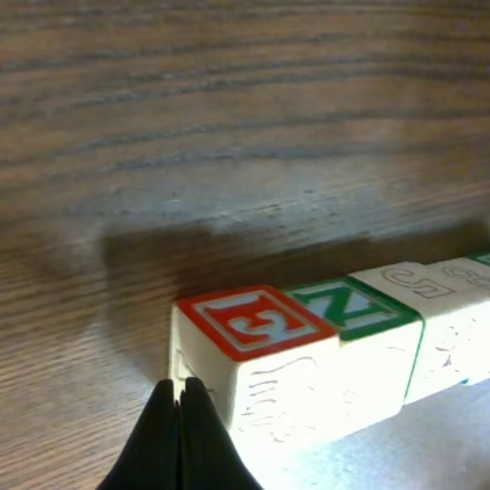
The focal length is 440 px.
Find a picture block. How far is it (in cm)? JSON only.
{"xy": [253, 345], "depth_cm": 9.5}
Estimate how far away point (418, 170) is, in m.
0.140
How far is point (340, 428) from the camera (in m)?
0.114
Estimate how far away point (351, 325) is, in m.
0.111
